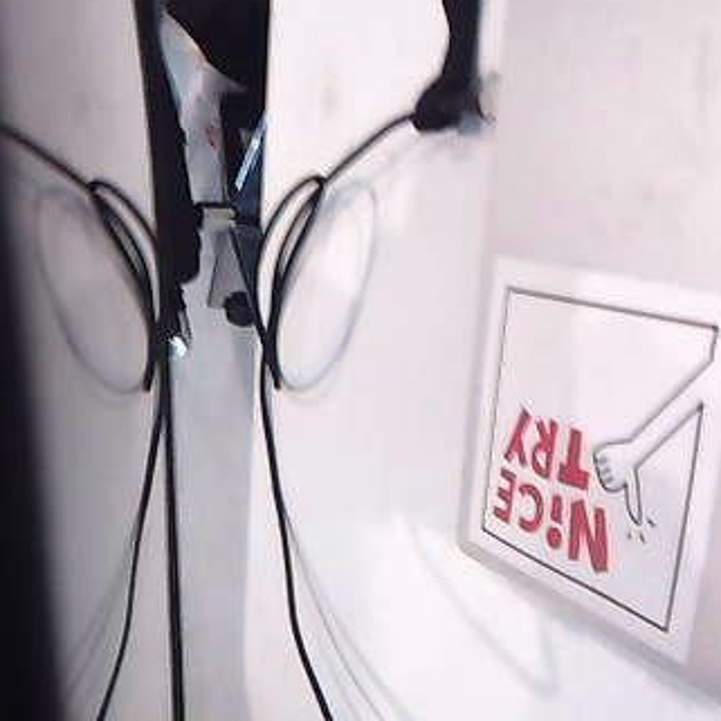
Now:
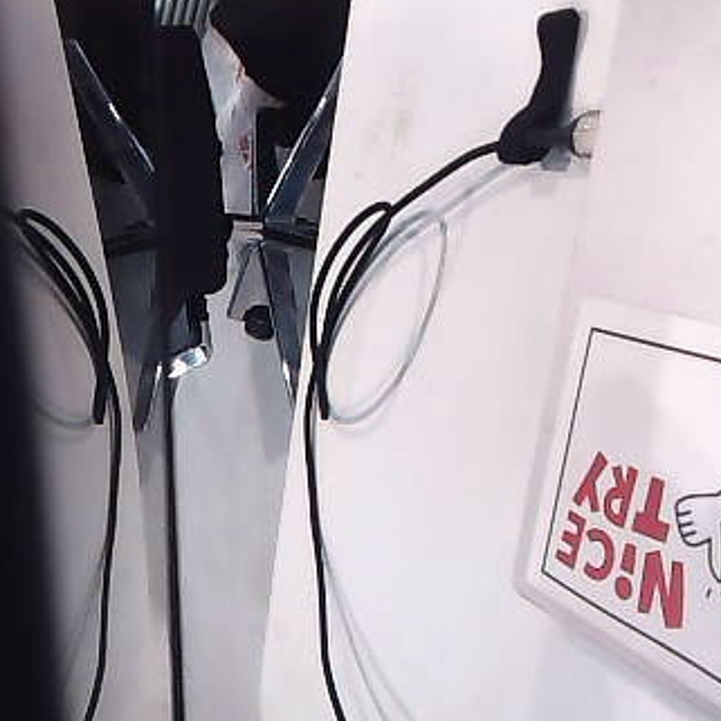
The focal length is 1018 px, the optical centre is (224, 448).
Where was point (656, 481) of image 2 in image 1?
[575, 432]
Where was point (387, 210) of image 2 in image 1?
[321, 182]
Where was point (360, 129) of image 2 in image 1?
[291, 107]
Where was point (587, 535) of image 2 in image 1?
[519, 490]
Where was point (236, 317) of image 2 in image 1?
[217, 305]
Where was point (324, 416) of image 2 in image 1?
[277, 386]
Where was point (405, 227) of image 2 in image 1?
[339, 199]
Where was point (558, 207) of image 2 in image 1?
[472, 172]
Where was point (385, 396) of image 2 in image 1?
[332, 364]
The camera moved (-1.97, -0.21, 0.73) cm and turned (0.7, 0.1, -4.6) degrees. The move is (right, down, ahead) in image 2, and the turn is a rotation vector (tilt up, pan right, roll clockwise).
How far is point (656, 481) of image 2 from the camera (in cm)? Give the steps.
Same point in image 1: (575, 432)
Lens distortion: small
Without the rotation = (575, 432) rotated by (-0.7, -0.1, 4.6) degrees = (573, 473)
Shift in x = 573 - 656 = -83 px
Pixels from centre = 573 - 224 = 349 px
Depth = (focal length * move right - pixels from centre * move ahead) / shift = (1018 * (-1.97) - 349 * 0.73) / (-83) = (-2005.46 - 254.77) / (-83) = -2260.23 / (-83) = 27.2 cm
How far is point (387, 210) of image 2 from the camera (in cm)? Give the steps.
Same point in image 1: (321, 182)
Lens distortion: small
Without the rotation = (321, 182) rotated by (-0.7, -0.1, 4.6) degrees = (339, 204)
Shift in x = 339 - 387 = -48 px
Pixels from centre = 339 - 224 = 115 px
Depth = (focal length * move right - pixels from centre * move ahead) / shift = (1018 * (-1.97) - 115 * 0.73) / (-48) = (-2005.46 - 83.95) / (-48) = -2089.41 / (-48) = 43.5 cm
